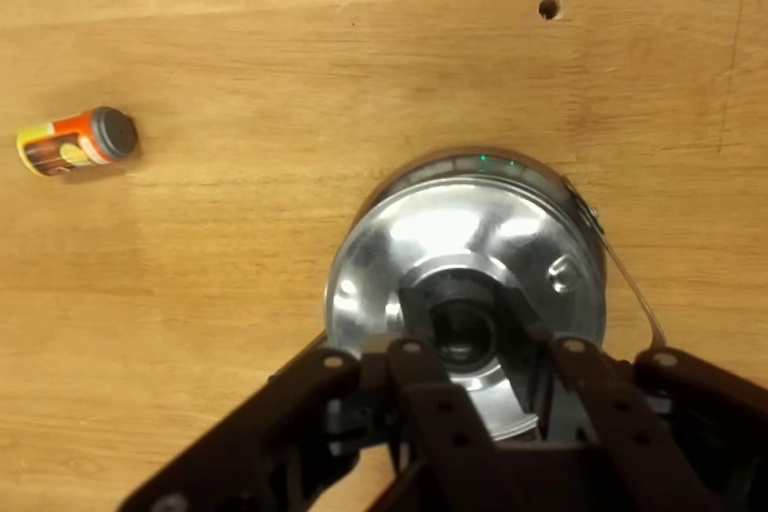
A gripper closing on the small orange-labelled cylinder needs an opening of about 2.6 centimeters.
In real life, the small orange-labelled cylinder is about 6.1 centimeters long.
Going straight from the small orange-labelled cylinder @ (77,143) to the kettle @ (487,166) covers 21.8 centimeters.
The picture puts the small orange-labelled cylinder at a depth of 28.0 centimeters.
